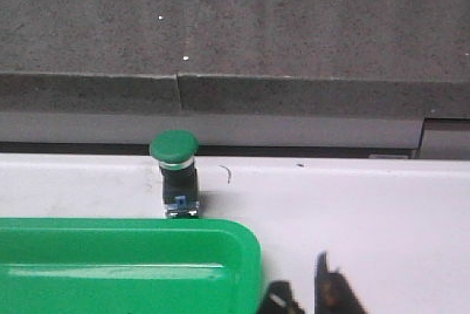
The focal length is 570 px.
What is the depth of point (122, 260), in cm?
45.6
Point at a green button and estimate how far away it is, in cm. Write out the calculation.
Location: (173, 147)
Opposite edges: (150, 147), (198, 147)
Size in pixels = 198 - 150 = 48 px
Real size ~ 3.7 cm
Depth = focal length * real size / size in pixels = 570 * 3.7 / 48 = 43.9 cm
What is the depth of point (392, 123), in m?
0.547
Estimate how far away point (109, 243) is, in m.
0.450
